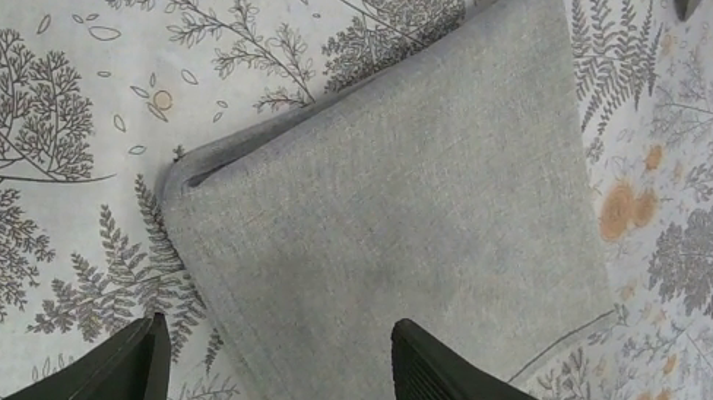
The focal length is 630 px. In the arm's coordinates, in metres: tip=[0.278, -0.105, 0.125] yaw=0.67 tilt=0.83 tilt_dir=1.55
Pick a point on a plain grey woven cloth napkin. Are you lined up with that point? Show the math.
Plain grey woven cloth napkin: pixel (392, 206)
Going straight down, the gripper lands at: (107, 230)
Gap right in the picture: about 0.145 m
Gap up in the picture: about -0.007 m (measured parallel to the ground, though from here the point appears above the landing spot)
Picture right, in the arm's axes = (cos(yaw), sin(yaw)) = (cos(0.67), sin(0.67)) = (0.784, 0.621)
Picture up, in the arm's axes = (-sin(yaw), cos(yaw)) = (-0.621, 0.784)
Move = gap right * picture right + gap up * picture up = 0.145 * (0.784, 0.621) + (-0.007) * (-0.621, 0.784) = (0.118, 0.085) m
Target = tip + move = (0.278, -0.105) + (0.118, 0.085) = (0.396, -0.020) m
Length of the move = sqrt(0.118^2 + 0.085^2) = 0.145 m
Lined up (within 0.02 m)? 0.145 >= 0.02, so no
